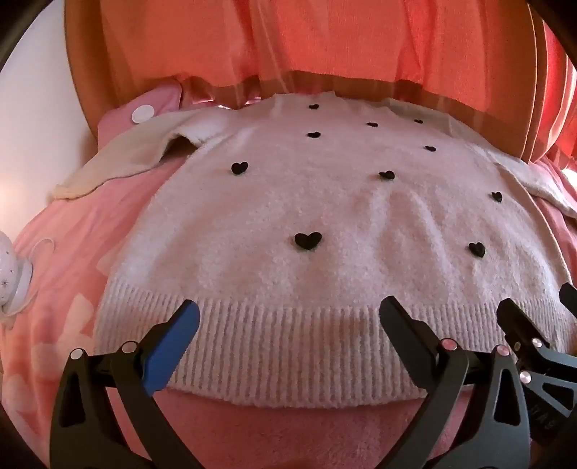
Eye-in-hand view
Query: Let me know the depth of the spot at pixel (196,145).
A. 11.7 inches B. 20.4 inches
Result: A
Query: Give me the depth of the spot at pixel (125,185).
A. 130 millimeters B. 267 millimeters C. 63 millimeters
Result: B
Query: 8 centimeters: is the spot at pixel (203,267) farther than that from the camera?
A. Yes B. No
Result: A
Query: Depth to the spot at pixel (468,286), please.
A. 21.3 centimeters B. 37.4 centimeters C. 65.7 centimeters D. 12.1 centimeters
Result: D
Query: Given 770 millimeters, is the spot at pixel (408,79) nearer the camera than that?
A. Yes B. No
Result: A
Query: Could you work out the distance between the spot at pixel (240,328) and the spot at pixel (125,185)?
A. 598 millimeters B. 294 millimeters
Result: B
